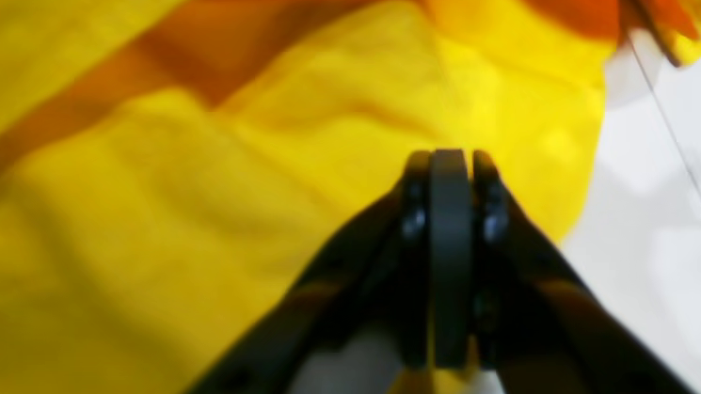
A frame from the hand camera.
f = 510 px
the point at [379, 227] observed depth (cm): 9.4
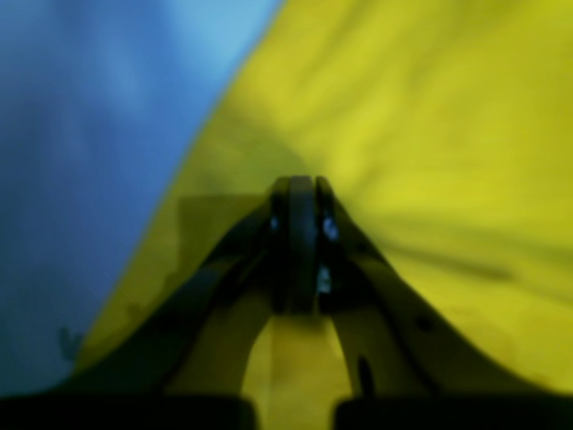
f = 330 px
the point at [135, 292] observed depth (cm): 14.4
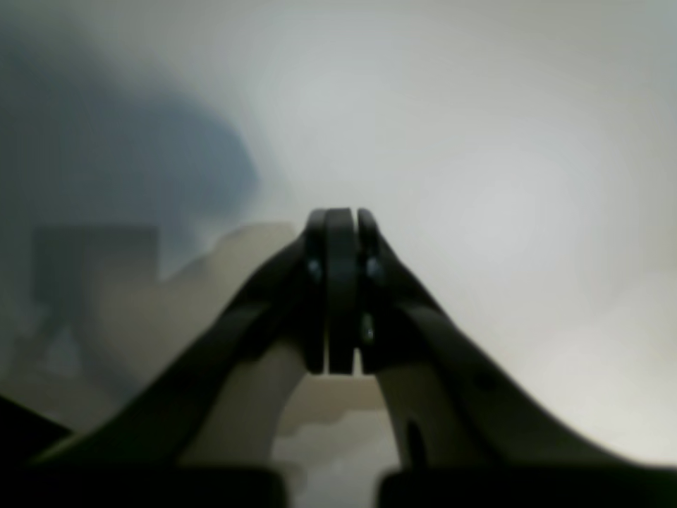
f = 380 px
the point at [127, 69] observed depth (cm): 16.5
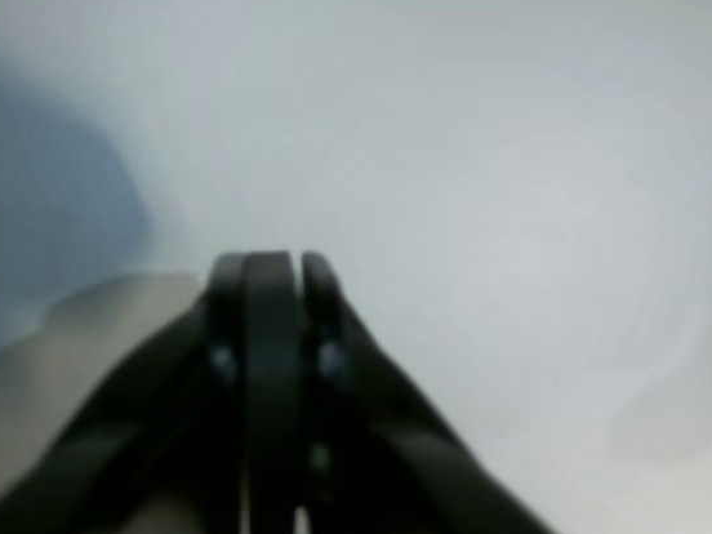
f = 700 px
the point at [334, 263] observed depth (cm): 16.5
